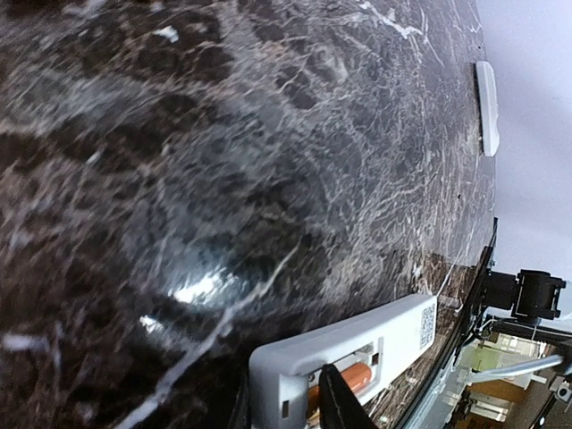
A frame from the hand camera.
Who's farther from the camera here, point (148,30) or point (517,404)?
Point (517,404)
Tell me how far into the scene point (203,157) sits, measured from the camera. I need it in cm. Roughly is fine. Don't use digits.
Eight centimetres
Estimate depth: point (163,281). I need it in cm. Roughly is fine. Don't use digits.
Seven centimetres
Which is farther from the spot the photo was taken from, point (189,307) or point (535,299)?
Point (535,299)
What depth would a depth sensor at the camera report for point (112,349) in cm? Roughly is fine. Don't use digits.
Six centimetres
Distance between point (148,30) and point (163,281) please
I need it in cm. Roughly is fine. Don't use digits.
Six centimetres
